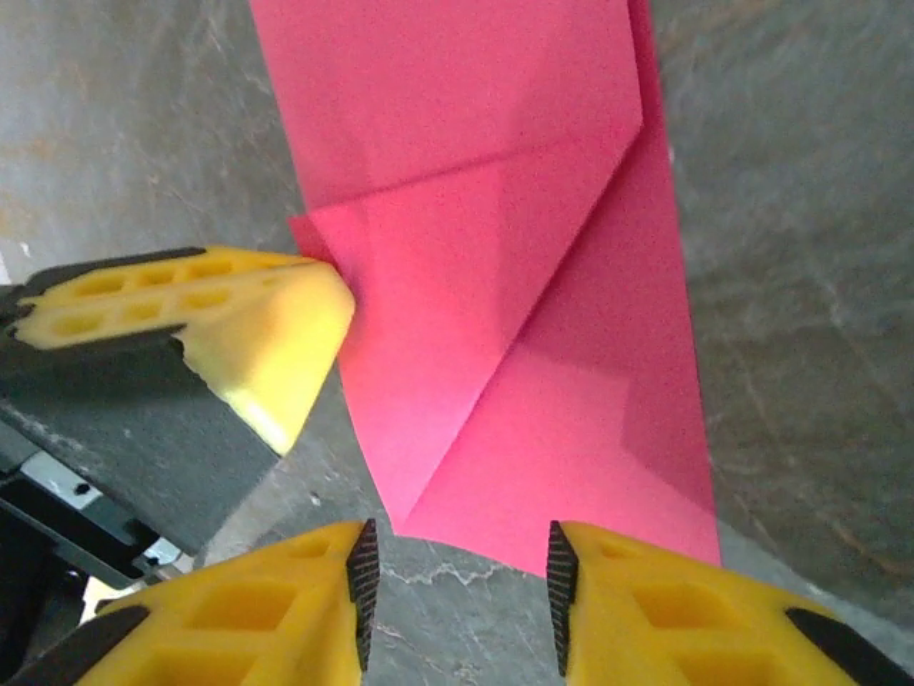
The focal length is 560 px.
Q: How far the fingers are from the paper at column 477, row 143 in cm?
A: 7.4
